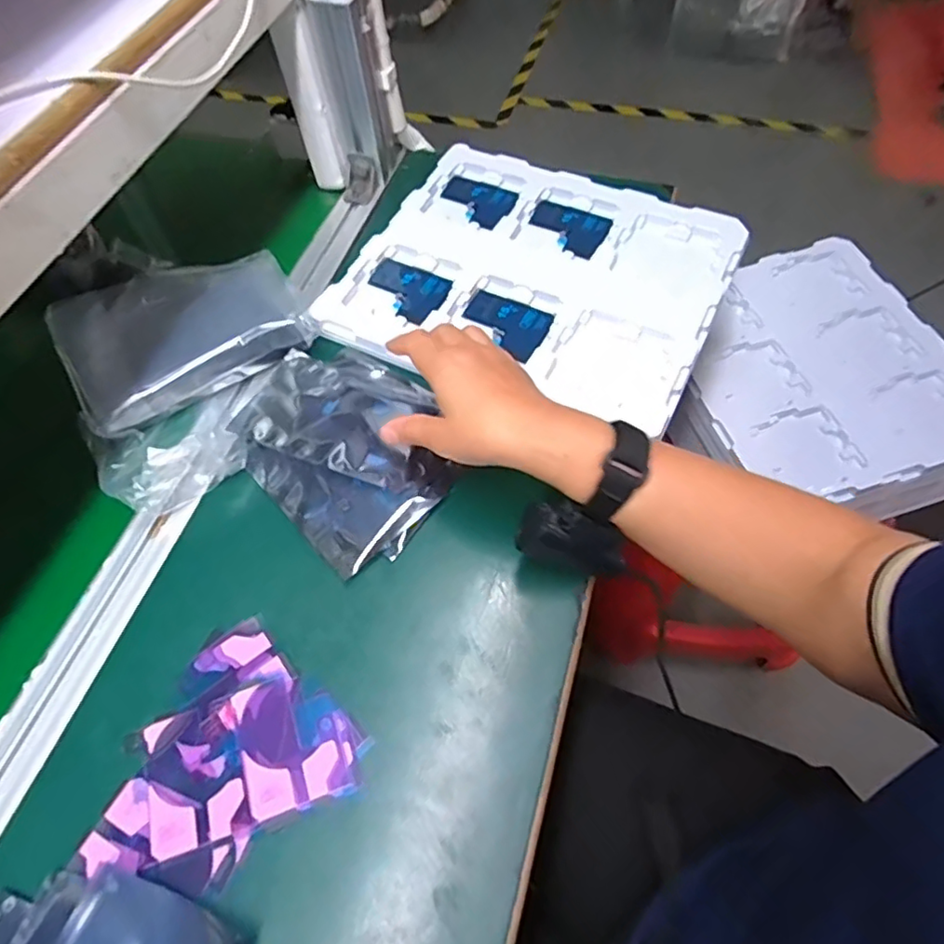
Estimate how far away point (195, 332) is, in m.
0.490
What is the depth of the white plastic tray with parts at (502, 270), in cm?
55.0
